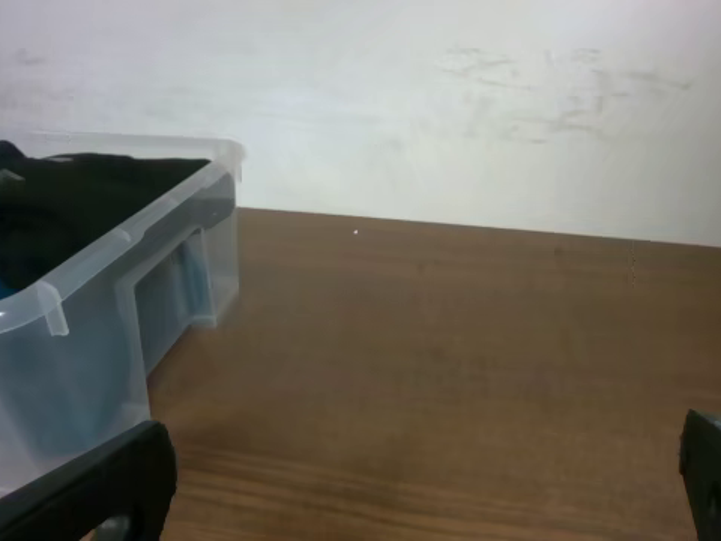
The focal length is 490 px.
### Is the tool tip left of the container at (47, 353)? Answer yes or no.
no

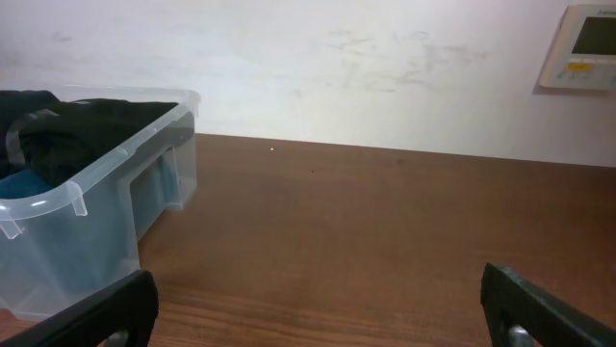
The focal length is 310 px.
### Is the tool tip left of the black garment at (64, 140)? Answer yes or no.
no

